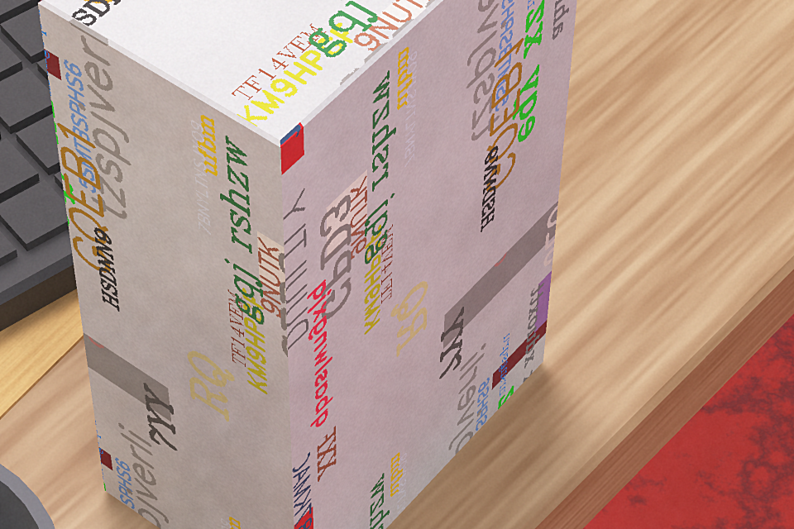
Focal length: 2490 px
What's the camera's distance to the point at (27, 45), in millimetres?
Around 695 millimetres
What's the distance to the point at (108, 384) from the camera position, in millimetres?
Around 580 millimetres
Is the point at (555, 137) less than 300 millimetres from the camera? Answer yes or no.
No
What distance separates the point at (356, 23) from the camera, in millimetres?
Around 487 millimetres
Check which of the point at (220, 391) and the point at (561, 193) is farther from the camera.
The point at (561, 193)
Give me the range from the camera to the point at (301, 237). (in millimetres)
Around 493 millimetres
